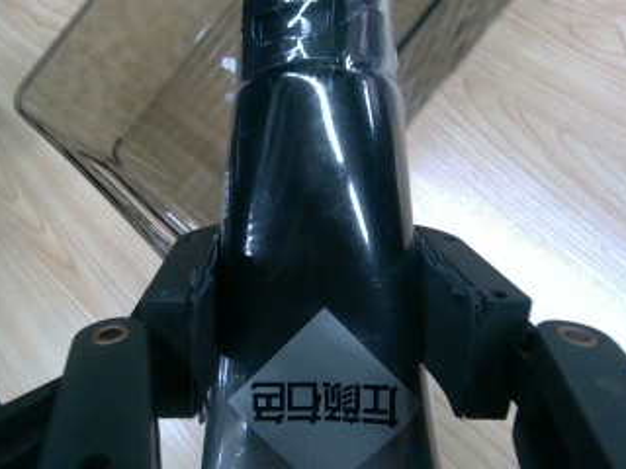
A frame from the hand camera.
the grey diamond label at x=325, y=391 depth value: 3.0 in
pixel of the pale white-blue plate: can't see any pale white-blue plate
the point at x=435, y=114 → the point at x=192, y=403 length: 8.1 in
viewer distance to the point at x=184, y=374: 2.8 in
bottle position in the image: x=315, y=196
